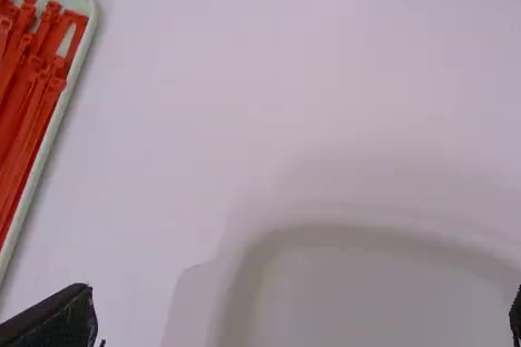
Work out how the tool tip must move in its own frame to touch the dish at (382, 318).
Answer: 4.7 centimeters right, 14.0 centimeters down, 12.4 centimeters forward
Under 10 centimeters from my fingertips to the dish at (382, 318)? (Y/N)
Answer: N
